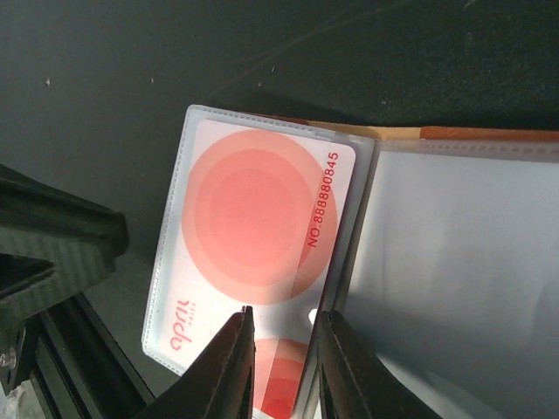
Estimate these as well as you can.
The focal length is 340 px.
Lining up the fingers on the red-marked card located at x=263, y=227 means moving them 0.007 metres to the left and 0.021 metres up.
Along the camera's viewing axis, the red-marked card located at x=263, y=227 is 0.105 metres out.
